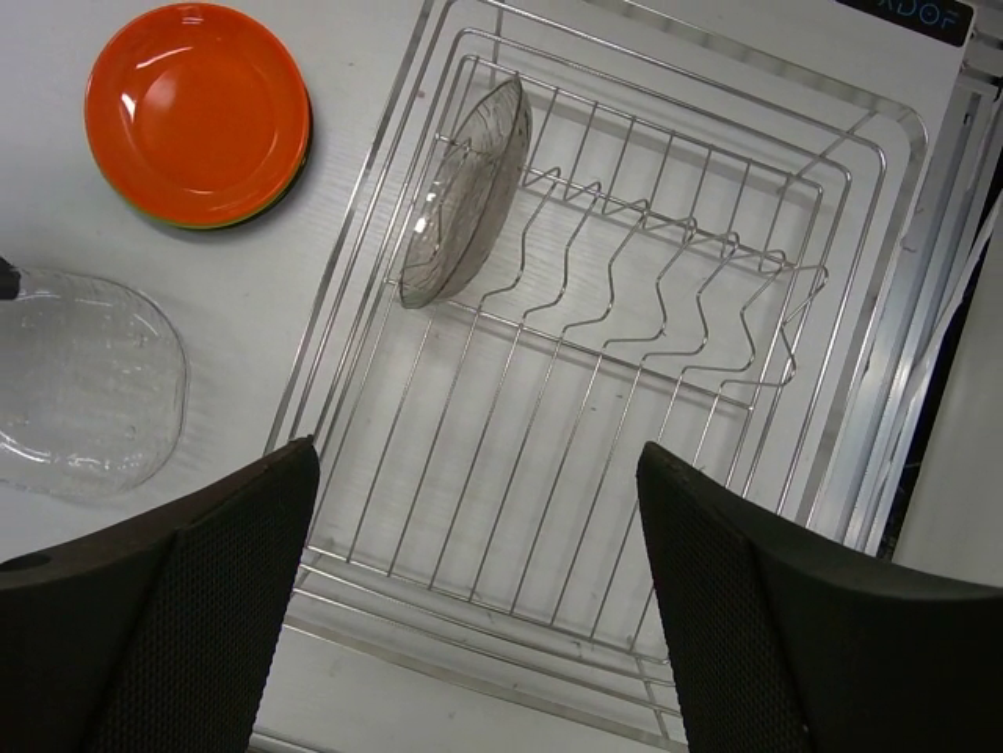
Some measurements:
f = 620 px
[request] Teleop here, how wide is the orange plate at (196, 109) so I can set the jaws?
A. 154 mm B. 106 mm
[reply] A
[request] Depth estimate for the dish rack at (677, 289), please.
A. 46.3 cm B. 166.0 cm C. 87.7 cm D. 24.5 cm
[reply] A
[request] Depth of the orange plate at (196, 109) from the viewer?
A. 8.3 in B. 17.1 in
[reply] B
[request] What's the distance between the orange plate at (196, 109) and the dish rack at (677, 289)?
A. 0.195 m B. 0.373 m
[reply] B
